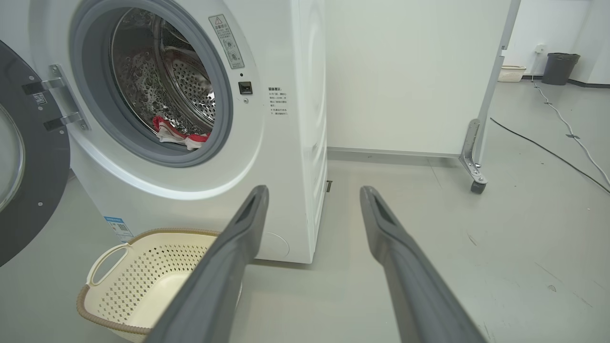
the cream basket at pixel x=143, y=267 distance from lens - 22.2 inches
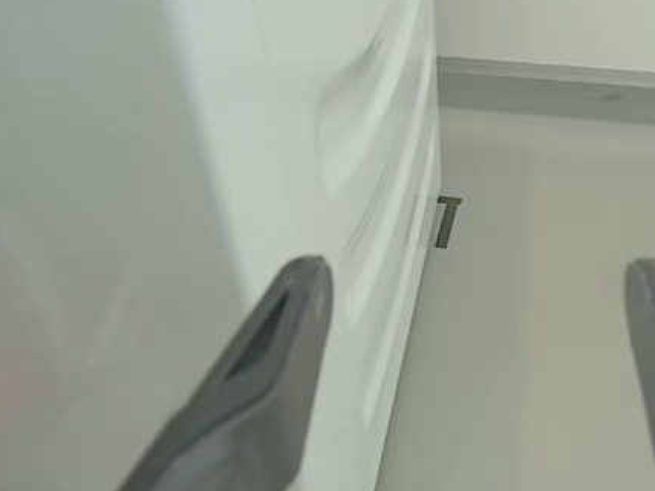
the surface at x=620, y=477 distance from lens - 20.1 inches
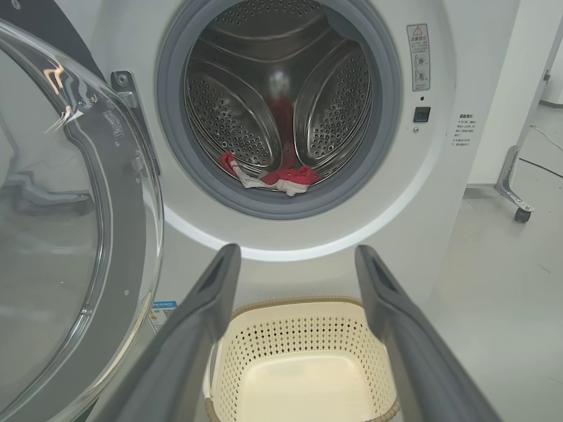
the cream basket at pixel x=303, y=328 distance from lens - 20.9 inches
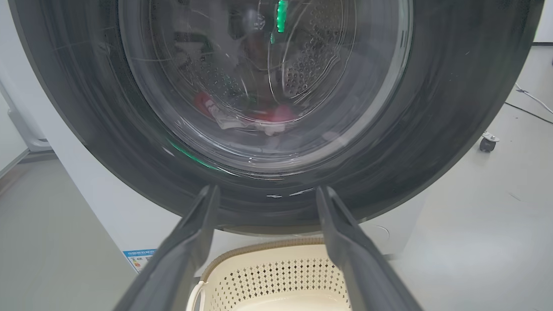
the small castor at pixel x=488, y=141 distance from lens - 35.8 inches
